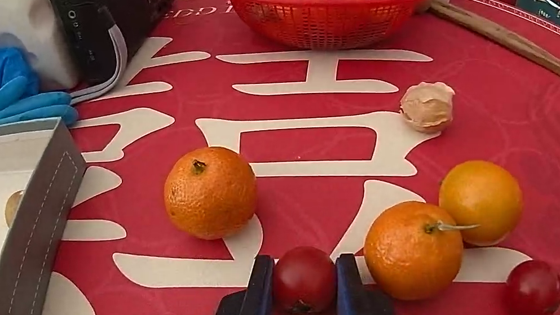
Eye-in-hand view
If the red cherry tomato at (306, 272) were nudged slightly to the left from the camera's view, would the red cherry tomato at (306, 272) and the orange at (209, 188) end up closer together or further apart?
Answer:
closer together
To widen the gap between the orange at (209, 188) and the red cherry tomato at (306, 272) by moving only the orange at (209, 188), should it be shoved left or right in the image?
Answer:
left
